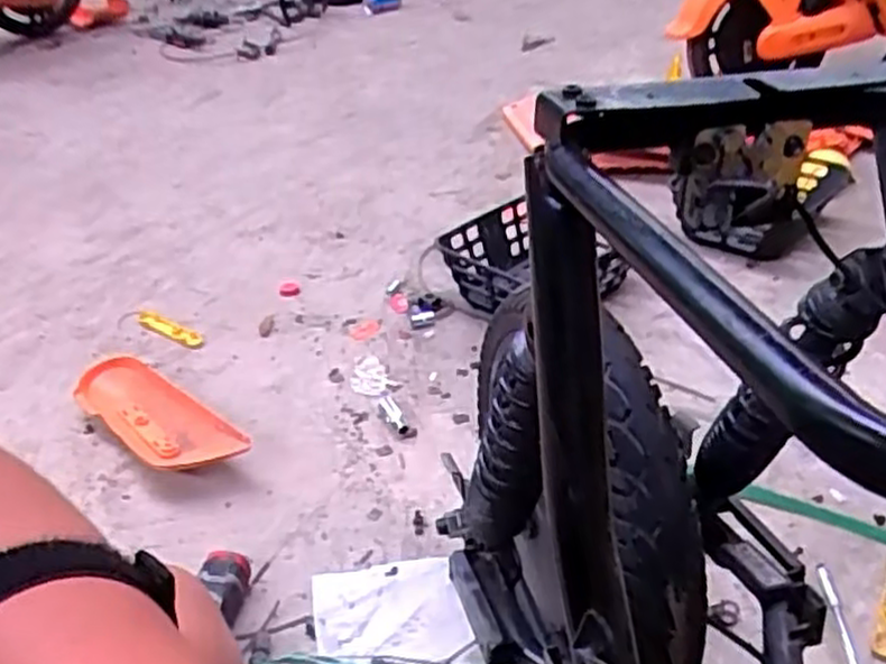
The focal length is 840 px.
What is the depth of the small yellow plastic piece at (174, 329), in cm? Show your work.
Edge pixels: (137, 314), (203, 344)
Physical size ~ 10.8 cm
Size in pixels = sqrt((203 - 137)**2 + (344 - 314)**2) = 72 px
Depth = focal length * physical size / size in pixels = 840 * 10.8 / 72 = 126.0 cm
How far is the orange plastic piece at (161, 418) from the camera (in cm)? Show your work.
Edge pixels: (85, 370), (217, 461)
Physical size ~ 20.6 cm
Size in pixels = sqrt((217 - 85)**2 + (461 - 370)**2) = 160 px
Depth = focal length * physical size / size in pixels = 840 * 20.6 / 160 = 108.2 cm
